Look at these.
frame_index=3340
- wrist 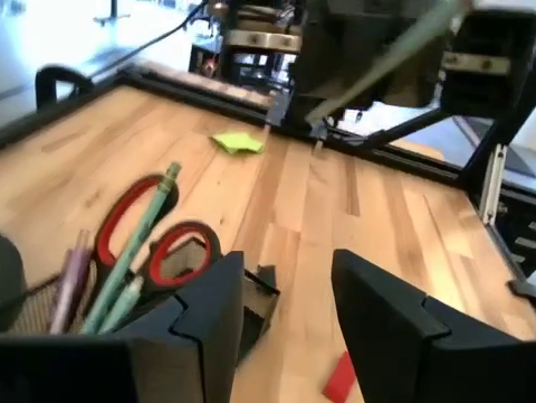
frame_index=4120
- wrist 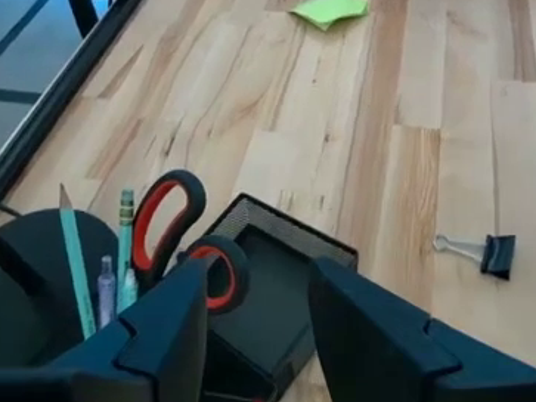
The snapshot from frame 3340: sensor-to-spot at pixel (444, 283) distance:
47.7 cm
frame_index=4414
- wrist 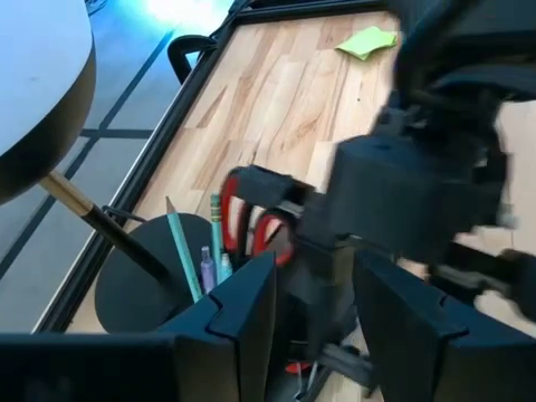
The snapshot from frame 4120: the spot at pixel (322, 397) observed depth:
32.6 cm
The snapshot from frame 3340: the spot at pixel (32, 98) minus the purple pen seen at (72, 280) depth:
207.9 cm
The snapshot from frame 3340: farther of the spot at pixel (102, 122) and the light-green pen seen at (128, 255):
the spot at pixel (102, 122)
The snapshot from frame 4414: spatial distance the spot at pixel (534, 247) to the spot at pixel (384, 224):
28.0 cm
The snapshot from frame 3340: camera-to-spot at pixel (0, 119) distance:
197.4 cm
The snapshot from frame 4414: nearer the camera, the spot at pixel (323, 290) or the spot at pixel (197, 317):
the spot at pixel (197, 317)
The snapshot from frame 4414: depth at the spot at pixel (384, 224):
13.4 cm
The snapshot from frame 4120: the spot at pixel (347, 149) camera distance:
46.2 cm
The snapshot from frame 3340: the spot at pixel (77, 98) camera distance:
59.8 cm
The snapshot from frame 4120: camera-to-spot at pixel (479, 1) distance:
59.1 cm
